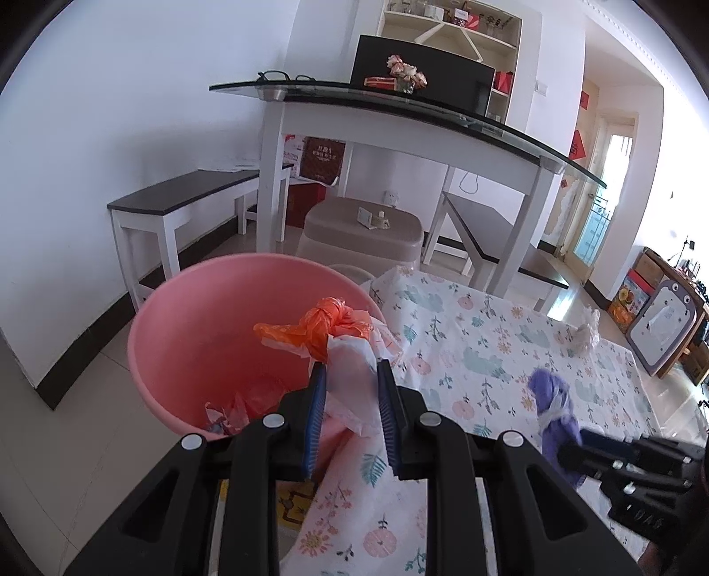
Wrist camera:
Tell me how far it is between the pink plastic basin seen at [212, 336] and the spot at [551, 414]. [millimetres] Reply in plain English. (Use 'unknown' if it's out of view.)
Going straight from the pink plastic basin seen at [212, 336] to the spot at [551, 414] covers 351 mm.
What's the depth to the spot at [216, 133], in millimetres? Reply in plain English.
The z-distance from the camera to the spot at [216, 133] is 1001 mm.
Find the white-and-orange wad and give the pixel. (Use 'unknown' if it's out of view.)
[336, 336]
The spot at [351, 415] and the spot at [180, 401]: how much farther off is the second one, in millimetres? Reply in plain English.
Measured from the camera, the spot at [180, 401] sits behind the spot at [351, 415] by 98 mm.
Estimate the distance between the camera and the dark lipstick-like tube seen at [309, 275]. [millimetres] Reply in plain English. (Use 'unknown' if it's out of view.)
unknown
